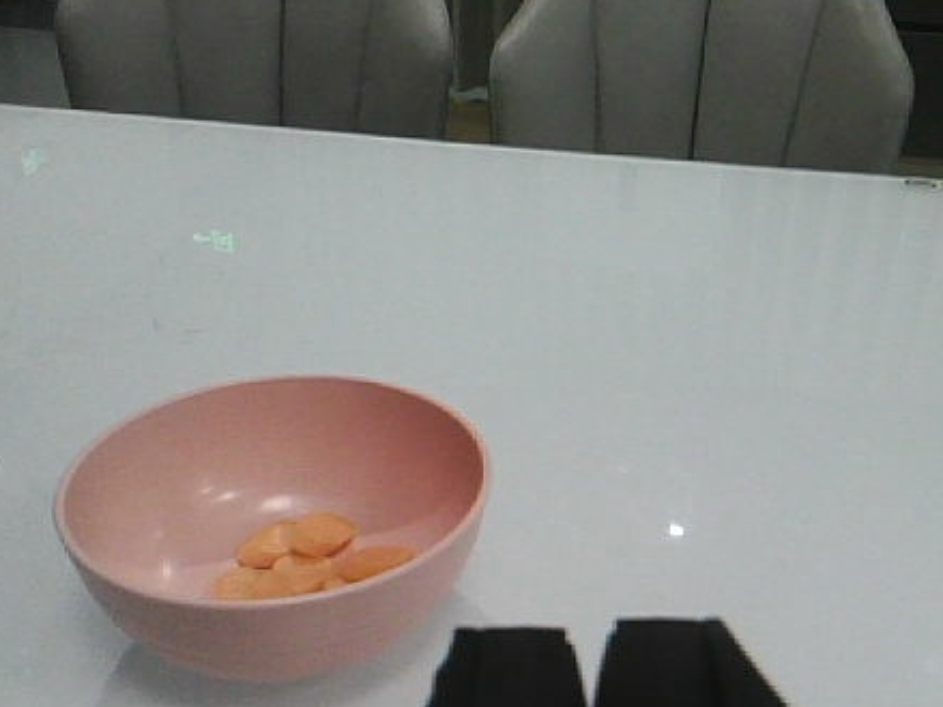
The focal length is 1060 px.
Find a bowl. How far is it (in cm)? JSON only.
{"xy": [157, 503], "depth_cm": 37.0}
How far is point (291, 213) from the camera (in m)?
0.727
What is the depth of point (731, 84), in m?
1.278
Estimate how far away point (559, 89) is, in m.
1.240
